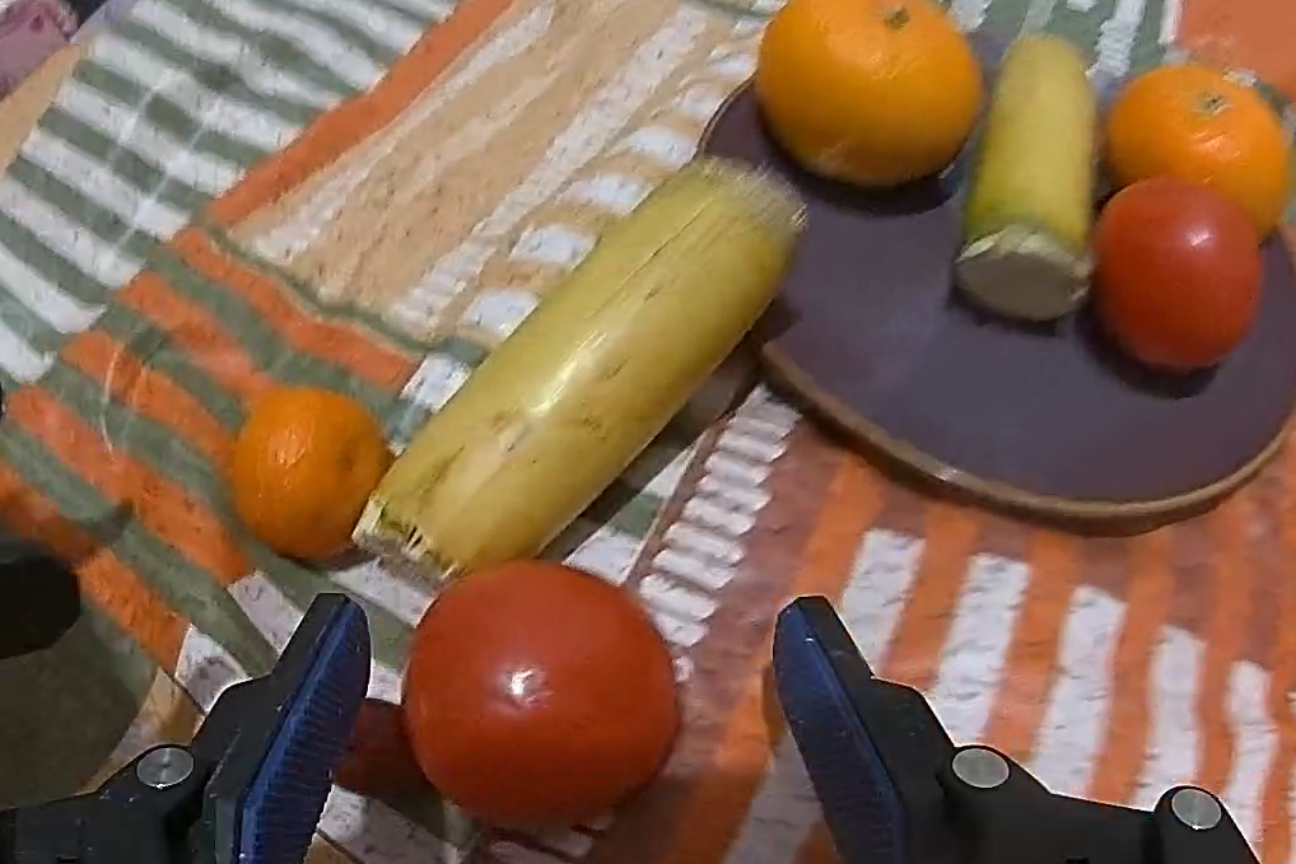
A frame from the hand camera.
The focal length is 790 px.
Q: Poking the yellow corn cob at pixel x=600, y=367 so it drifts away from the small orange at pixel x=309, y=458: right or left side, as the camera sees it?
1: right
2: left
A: 2
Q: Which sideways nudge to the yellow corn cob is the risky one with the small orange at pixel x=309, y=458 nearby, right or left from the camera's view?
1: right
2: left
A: 2
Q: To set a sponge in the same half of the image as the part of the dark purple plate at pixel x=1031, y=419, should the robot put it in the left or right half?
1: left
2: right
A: 2
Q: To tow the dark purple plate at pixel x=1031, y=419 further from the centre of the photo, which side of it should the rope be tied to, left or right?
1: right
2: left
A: 1
